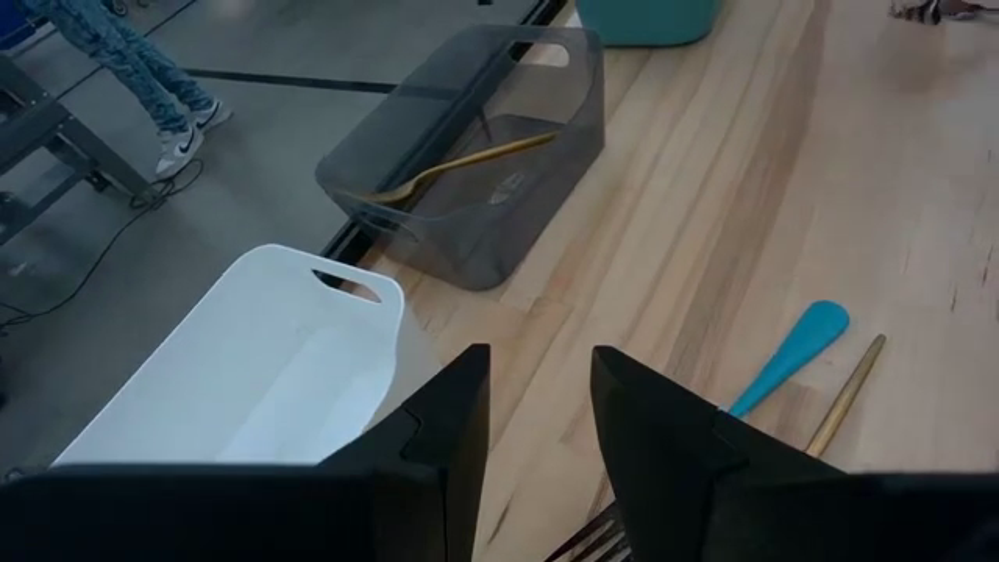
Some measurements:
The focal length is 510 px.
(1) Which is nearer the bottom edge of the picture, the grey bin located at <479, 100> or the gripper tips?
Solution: the gripper tips
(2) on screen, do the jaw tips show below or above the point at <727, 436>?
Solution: above
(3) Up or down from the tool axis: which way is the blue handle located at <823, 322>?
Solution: down
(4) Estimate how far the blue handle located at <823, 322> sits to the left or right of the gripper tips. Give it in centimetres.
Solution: 15.8 right
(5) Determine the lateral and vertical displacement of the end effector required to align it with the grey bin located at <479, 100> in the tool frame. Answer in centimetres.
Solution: 3.3 left and 5.7 up
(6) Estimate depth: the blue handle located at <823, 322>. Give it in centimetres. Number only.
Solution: 26.4
